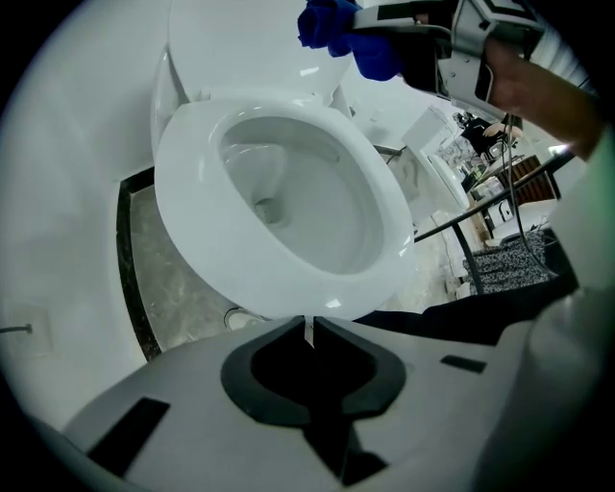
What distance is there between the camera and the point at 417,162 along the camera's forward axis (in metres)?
0.820

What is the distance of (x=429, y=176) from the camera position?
0.774 metres

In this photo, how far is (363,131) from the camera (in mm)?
892

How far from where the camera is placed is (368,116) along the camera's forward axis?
75.8 cm

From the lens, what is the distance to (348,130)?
0.791 ft

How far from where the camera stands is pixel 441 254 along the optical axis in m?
1.053

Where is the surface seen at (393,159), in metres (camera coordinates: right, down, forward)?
(0.674, -0.682, 0.942)

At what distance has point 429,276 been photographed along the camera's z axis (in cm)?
89.1

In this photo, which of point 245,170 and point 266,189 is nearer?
point 245,170

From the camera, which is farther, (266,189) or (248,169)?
(266,189)

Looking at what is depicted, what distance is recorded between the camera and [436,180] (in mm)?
680

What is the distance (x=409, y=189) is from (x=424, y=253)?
50.7 cm

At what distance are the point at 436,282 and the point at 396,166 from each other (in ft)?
3.193

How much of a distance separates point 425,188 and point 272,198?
1075 mm

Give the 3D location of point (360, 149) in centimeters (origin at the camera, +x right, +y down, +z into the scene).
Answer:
(10.1, -18.4, 23.8)

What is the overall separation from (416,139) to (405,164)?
0.818ft
